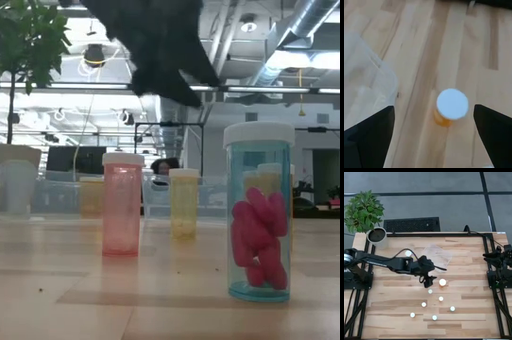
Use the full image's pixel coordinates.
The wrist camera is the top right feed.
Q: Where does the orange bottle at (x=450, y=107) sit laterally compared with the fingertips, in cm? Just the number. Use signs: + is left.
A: -3.2
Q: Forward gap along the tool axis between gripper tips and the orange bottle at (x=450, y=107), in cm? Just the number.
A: 9.1
